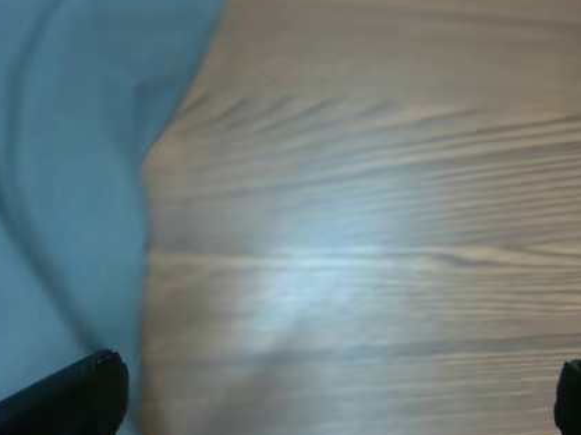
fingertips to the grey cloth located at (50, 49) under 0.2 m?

no

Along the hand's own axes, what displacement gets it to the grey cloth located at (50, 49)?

left by 0.192 m, up by 0.041 m, forward by 0.239 m

